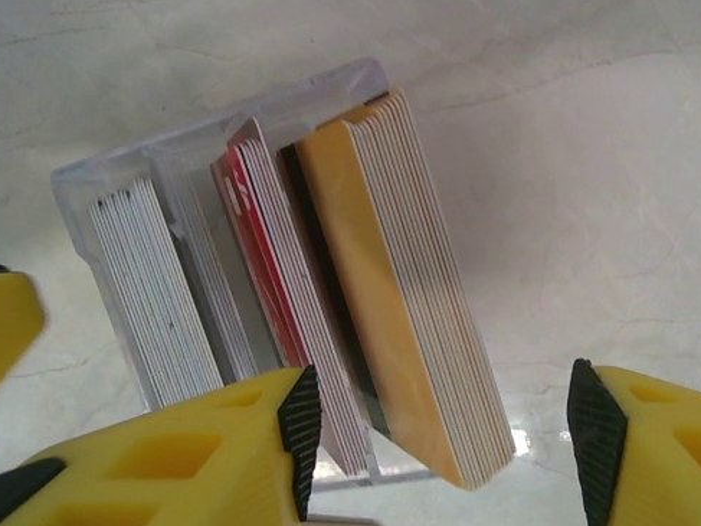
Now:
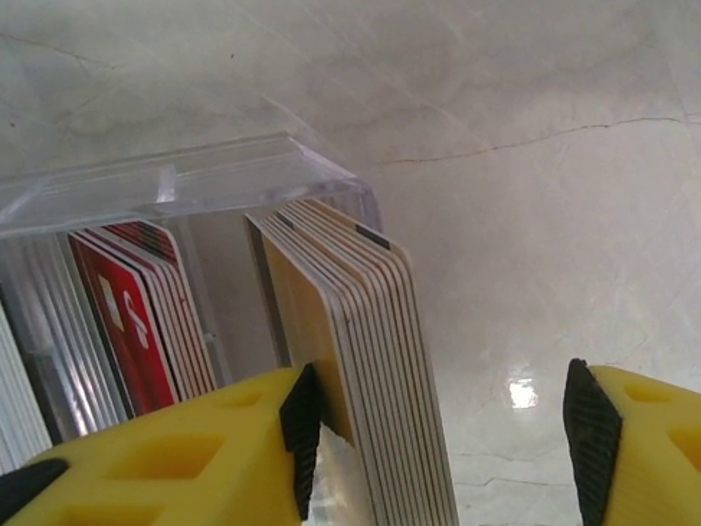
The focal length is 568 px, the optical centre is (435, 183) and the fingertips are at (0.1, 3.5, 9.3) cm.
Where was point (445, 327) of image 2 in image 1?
[493, 244]
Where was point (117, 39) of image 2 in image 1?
[232, 38]
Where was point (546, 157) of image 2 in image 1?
[561, 93]
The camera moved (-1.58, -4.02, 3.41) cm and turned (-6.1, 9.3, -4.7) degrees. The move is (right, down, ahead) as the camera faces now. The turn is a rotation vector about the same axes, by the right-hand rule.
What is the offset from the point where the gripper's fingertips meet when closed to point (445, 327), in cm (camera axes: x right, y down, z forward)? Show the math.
Match in image 1: (493, 244)
Lens distortion: small
Without the rotation = (493, 244) rotated by (6.1, -9.3, 4.7) degrees = (398, 184)
Parallax in y = 184 - 327 = -143 px
Pixels from centre = 184 - 183 = 1 px
Depth = (focal length * move down - pixels from centre * move ahead) / parallax = (568 * (-4.02) - 1 * 3.41) / (-143) = (-2283.36 - 3.41) / (-143) = -2286.77 / (-143) = 16.0 cm
Right of the camera = (x - centre x) * depth / focal length = (445 - 435) * 16.0 / 568 = 0.3 cm
Down from the camera = (y - centre y) * depth / focal length = (327 - 183) * 16.0 / 568 = 4.1 cm
From the fingertips = (right, down, depth) - fingertips = (0.3, 4.1, 16.0) - (0.1, 3.5, 9.3) = (0.2, 0.6, 6.7) cm
Between the fingers? no
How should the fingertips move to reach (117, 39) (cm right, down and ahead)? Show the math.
Match in image 1: (232, 38)
Lens distortion: small
Without the rotation = (232, 38) rotated by (6.1, -9.3, 4.7) degrees = (128, -65)
Parallax in y = -65 - 39 = -104 px
Pixels from centre = -65 - 183 = -248 px
Depth = (focal length * move down - pixels from centre * move ahead) / parallax = (568 * (-4.02) - (-248) * 3.41) / (-104) = (-2283.36 - (-845.68)) / (-104) = -1437.68 / (-104) = 13.8 cm
Right of the camera = (x - centre x) * depth / focal length = (117 - 435) * 13.8 / 568 = -7.7 cm
Down from the camera = (y - centre y) * depth / focal length = (39 - 183) * 13.8 / 568 = -3.5 cm
From the fingertips = (right, down, depth) - fingertips = (-7.7, -3.5, 13.8) - (0.1, 3.5, 9.3) = (-7.8, -7.0, 4.5) cm
Between the fingers? no
